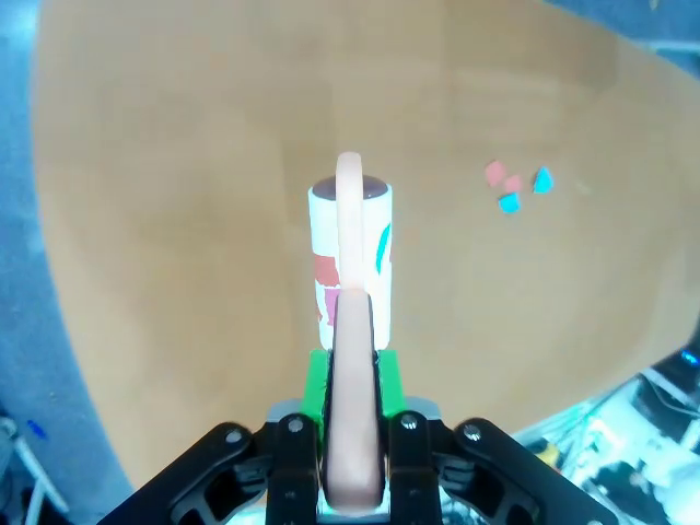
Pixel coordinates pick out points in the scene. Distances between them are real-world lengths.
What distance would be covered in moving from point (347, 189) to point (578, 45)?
1.333 feet

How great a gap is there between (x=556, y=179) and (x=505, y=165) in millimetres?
81

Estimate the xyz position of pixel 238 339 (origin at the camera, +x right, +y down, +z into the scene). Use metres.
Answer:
(-0.103, 0.066, 0.359)

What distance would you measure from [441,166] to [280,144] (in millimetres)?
152

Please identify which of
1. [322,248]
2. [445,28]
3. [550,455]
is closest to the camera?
[322,248]

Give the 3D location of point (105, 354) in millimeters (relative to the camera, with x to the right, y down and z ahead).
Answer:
(-232, 82, 324)

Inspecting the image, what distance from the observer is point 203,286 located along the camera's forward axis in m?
0.333

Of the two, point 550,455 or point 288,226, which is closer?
point 288,226

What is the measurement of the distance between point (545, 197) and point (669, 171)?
0.315m

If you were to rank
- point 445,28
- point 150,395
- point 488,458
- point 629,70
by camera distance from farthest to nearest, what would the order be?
point 629,70, point 150,395, point 445,28, point 488,458

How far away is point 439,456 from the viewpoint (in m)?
0.101

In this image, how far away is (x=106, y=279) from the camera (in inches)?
11.92

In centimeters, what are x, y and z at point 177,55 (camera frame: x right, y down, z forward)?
(-13.6, -17.0, 26.3)

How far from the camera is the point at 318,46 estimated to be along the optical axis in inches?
11.52

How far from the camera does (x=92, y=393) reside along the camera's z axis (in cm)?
33.1

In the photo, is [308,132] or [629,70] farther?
[629,70]

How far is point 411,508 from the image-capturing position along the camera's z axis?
0.078 meters

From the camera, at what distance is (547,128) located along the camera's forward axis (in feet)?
1.253

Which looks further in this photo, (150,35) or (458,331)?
(458,331)

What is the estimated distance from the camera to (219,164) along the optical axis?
30.3 centimetres

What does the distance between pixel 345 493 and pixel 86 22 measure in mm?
362

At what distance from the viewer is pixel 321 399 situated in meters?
0.122

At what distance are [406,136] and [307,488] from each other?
31.6 centimetres
